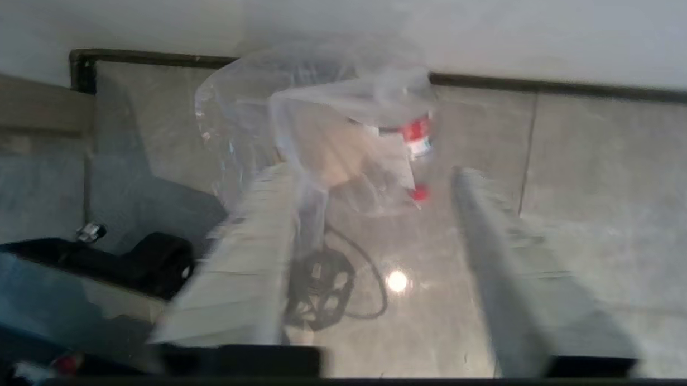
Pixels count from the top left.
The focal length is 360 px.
Operator: Find the depth of point (255, 100). Measure in cm. Tell me briefly.
Robot: Looks like 62.6 centimetres.
Operator: Tell me the distance between the camera and point (133, 102). Measure in cm. Answer in a sentence.
Robot: I'd say 67.3 centimetres.
Operator: Roughly how far is point (488, 112) from point (133, 102) in the actual scene, in cm? Tell me briefly.
Robot: roughly 64.1 centimetres
